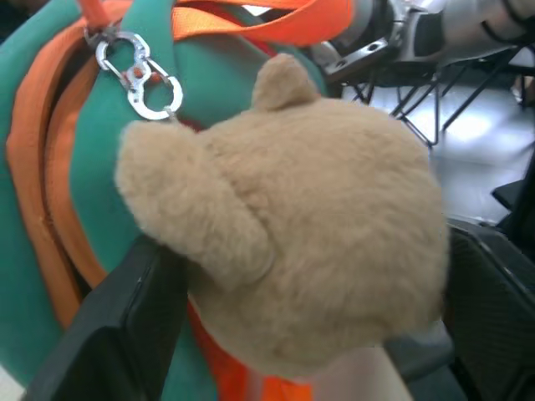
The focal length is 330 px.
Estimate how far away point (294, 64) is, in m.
0.09
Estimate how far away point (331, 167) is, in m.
0.07
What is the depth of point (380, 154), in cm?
7.3
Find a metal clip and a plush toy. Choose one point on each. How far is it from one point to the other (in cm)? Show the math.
Metal clip: at (138, 71), depth ≈ 10.7 cm
Plush toy: at (318, 242), depth ≈ 6.8 cm
Difference in the image plane ≈ 7.4 cm
Depth difference = 10.7 - 6.8 = 3.9 cm
Distance = √(difference in the image plane² + depth difference²) = √(7.4² + 3.9²) = 8.4 cm
